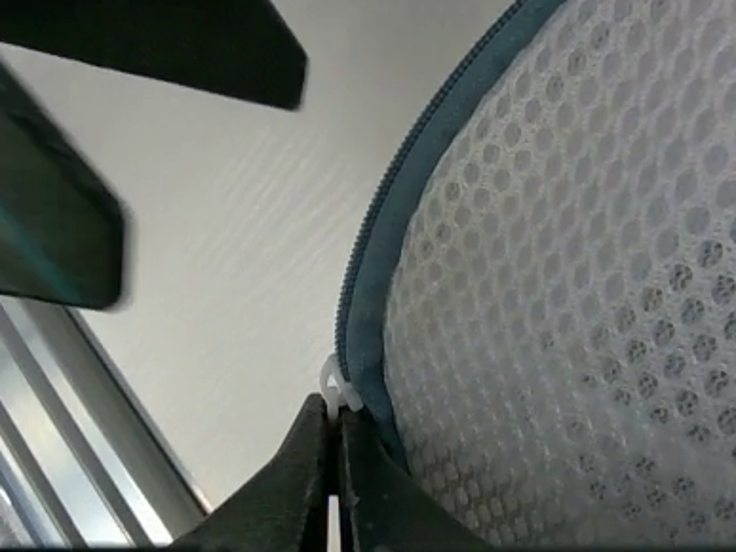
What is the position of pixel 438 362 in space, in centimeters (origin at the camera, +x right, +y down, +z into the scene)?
(1.1, 1.4, 12.1)

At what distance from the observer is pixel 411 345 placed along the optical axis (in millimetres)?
125

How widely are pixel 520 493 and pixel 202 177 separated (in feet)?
0.63

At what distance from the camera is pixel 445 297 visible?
0.391 feet

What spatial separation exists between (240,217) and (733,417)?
0.646 feet

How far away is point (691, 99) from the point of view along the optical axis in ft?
0.32

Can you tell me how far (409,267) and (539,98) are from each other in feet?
0.11

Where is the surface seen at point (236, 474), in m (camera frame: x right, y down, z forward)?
(-0.047, 0.071, 0.259)

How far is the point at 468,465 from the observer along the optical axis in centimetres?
11.8

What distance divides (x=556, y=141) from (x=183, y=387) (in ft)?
0.65

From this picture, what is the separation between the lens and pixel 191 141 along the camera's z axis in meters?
0.27

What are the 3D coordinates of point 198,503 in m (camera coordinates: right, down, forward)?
(-0.063, 0.085, 0.272)

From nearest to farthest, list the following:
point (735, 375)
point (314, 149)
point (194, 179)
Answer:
point (735, 375)
point (314, 149)
point (194, 179)

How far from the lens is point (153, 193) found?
282 millimetres

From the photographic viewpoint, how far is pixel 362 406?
5.14 inches

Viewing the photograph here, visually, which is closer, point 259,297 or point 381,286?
point 381,286

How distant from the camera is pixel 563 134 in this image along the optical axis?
108 millimetres

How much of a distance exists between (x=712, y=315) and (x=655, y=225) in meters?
0.01

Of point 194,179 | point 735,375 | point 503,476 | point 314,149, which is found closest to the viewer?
point 735,375

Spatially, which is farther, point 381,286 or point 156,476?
point 156,476

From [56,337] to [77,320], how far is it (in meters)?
0.01

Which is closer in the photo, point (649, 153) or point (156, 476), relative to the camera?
point (649, 153)

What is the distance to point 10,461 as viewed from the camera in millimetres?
315
